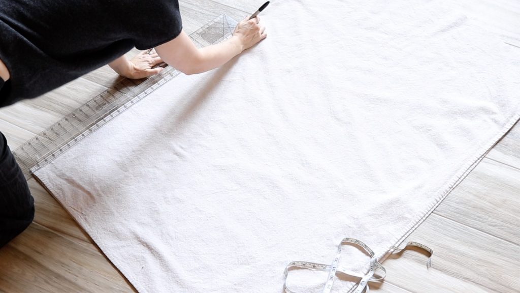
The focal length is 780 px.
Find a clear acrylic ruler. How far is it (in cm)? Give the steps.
Location: (106, 106)
Edges: (19, 164), (234, 20)
Span in pixels = √((234 - 19)² + (164 - 20)²) = 259 px
Actual span ≈ 54.0 cm
Depth = focal length · actual span / span in pixels = 780 · 54.0 / 259 = 162.6 cm
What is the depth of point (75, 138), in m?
1.599
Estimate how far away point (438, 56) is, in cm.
166.9
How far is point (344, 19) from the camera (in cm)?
173.8
